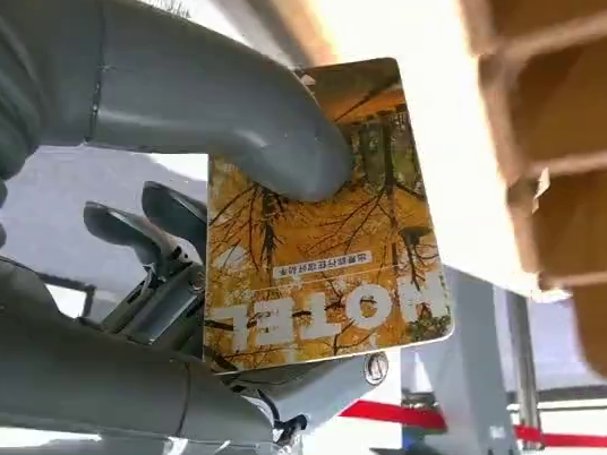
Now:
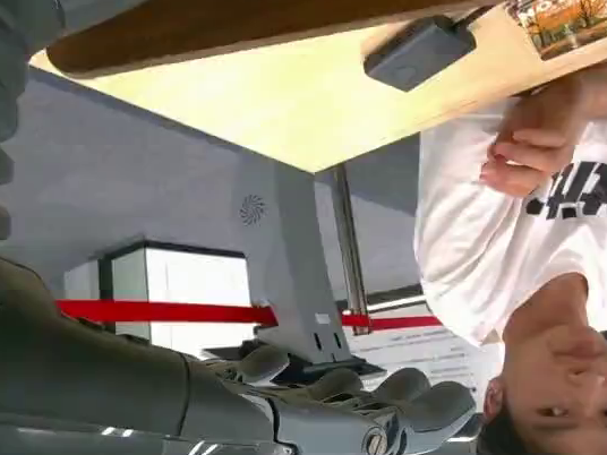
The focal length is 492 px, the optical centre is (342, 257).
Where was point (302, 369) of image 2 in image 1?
out of view
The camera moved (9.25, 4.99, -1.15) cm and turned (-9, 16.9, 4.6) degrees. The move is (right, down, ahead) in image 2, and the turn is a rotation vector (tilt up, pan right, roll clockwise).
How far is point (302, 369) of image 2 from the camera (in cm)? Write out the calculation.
In image 1: out of view, so can't triangulate
Estimated depth: about 126.8 cm
